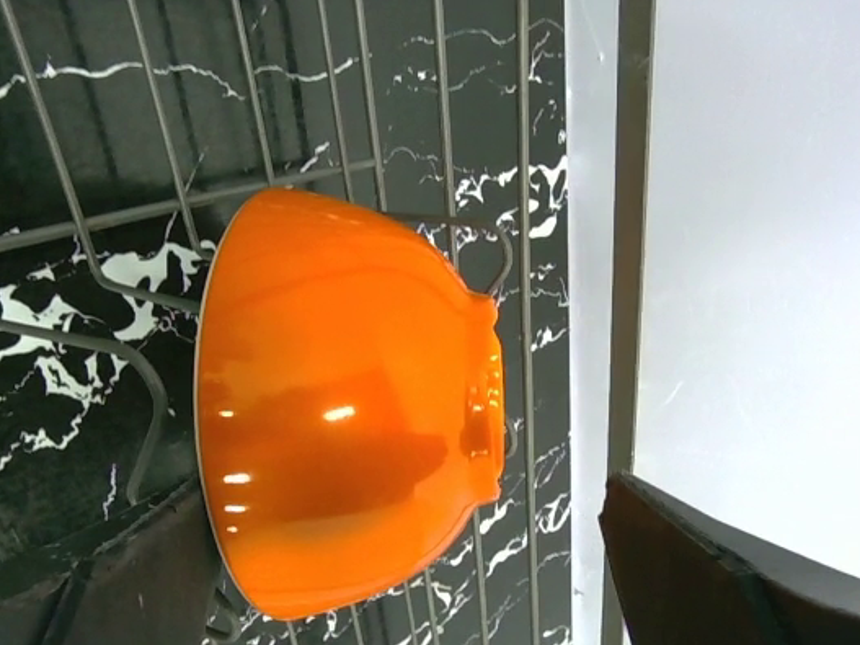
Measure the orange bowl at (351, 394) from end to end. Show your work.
Physical size ≈ 8.9 cm
Endpoints: (350, 204), (350, 603)
Size in pixels = 603 - 204 = 399 px
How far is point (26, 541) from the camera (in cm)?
20.0
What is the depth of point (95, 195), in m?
0.189
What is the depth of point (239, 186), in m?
0.220
